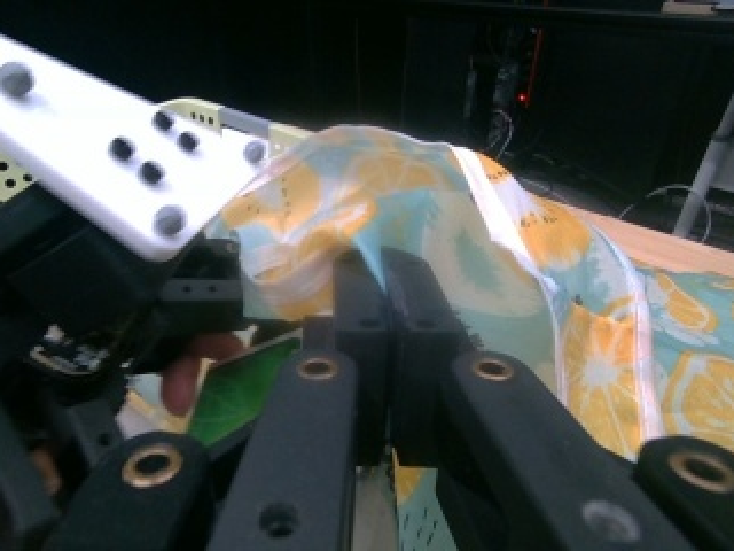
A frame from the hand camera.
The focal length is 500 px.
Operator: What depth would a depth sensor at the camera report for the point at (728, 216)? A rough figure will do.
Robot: ~1.56 metres
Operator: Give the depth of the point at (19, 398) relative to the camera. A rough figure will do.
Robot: ~0.12 metres
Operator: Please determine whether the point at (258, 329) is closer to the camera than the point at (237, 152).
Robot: nope
